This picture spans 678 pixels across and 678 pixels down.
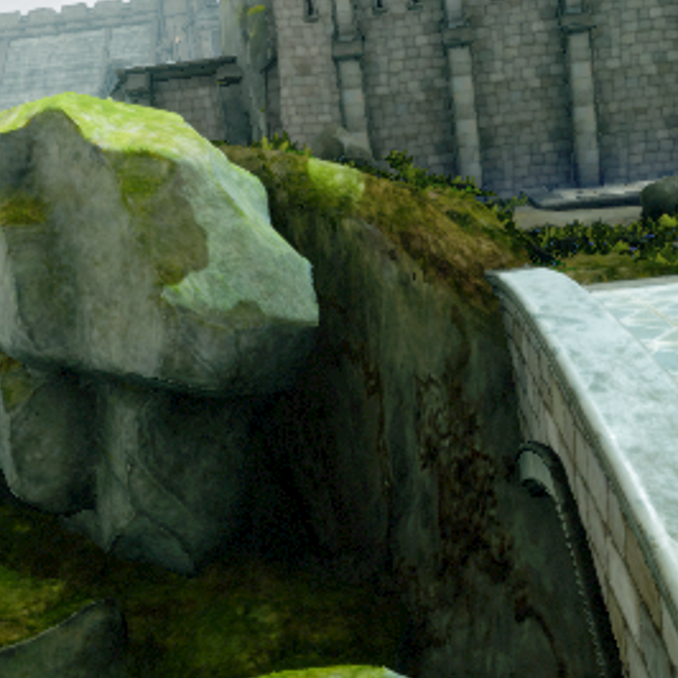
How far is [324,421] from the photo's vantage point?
40.8ft

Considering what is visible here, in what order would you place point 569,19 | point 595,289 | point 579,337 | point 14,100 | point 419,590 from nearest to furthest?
point 579,337, point 595,289, point 419,590, point 569,19, point 14,100

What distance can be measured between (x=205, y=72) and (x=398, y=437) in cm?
2244

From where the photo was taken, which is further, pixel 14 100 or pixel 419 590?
pixel 14 100

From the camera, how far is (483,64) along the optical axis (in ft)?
72.5

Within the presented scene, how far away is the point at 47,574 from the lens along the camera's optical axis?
12.7 meters

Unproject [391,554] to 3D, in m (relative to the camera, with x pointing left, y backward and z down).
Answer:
(-0.81, -12.15, 3.14)

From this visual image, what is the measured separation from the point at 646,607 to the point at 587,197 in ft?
50.6

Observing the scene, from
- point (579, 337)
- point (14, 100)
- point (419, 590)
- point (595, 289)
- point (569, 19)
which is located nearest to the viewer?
point (579, 337)

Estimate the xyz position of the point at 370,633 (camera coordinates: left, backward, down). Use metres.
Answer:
(-0.47, -11.29, 3.98)

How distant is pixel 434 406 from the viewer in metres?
12.0

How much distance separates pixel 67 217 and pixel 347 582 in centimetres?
647

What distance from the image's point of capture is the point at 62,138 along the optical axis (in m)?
10.6

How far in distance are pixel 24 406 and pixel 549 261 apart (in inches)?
321

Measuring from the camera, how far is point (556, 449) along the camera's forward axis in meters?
8.08

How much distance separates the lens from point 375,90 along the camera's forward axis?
885 inches

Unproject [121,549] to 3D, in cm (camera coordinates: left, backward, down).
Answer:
(305, -1191, 295)

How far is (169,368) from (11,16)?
73.3 m

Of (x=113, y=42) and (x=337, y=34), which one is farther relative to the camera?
(x=113, y=42)

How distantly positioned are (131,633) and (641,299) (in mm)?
8061

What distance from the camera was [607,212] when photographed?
17434mm

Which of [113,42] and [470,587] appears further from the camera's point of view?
[113,42]

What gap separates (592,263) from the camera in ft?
42.2
